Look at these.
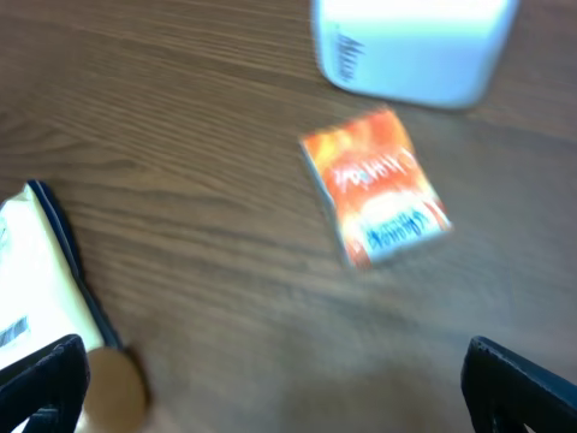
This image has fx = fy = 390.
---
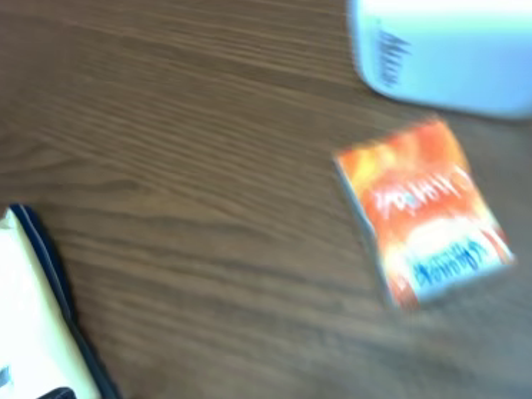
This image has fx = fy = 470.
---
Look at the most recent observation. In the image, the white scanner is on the right.
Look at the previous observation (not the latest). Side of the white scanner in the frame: right.
